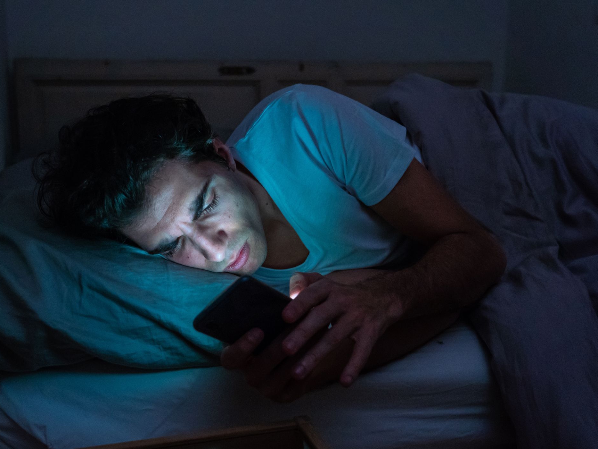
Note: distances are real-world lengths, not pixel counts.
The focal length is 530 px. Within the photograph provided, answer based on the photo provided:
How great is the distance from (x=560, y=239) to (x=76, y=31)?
5.65 feet

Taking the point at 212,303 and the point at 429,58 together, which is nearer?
the point at 212,303

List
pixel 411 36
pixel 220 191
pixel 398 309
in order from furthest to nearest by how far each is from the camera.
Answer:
1. pixel 411 36
2. pixel 220 191
3. pixel 398 309

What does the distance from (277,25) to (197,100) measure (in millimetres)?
434

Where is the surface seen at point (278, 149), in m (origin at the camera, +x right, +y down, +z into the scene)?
(-0.04, -0.14, 1.03)

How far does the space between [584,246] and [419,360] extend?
1.64ft

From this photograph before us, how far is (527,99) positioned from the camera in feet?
4.26

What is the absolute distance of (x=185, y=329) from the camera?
2.66 ft

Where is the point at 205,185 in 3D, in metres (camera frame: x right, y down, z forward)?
(-0.16, -0.07, 0.93)

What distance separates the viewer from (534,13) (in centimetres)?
214

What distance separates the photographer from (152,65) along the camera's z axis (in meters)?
1.90

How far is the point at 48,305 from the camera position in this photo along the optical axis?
2.55ft

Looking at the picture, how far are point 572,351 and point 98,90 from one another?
1.69 metres

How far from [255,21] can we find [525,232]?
1.37m

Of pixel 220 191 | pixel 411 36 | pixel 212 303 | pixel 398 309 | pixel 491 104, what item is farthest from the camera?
pixel 411 36

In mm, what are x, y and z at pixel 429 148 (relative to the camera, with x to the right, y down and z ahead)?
(284, -165, 1170)

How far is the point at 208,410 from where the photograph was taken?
834 millimetres

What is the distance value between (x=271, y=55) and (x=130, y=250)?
1.37 meters

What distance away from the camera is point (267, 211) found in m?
1.08

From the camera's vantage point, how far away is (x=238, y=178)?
1.03 m

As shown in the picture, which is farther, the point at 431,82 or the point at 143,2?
the point at 143,2

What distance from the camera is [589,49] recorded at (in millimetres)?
1883

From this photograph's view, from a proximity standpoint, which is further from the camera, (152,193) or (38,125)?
(38,125)
